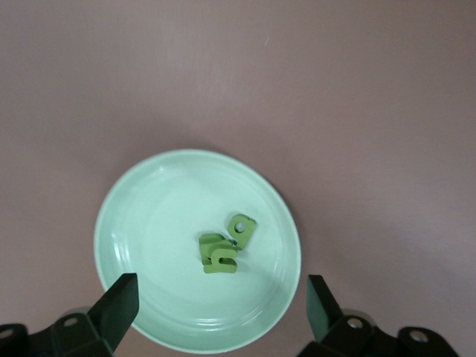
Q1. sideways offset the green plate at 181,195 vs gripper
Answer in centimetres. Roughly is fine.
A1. Left 5cm

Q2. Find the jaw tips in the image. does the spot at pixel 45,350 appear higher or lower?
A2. Lower

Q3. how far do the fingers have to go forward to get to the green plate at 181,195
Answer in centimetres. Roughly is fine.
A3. 13cm

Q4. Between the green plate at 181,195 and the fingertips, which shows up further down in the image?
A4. The fingertips

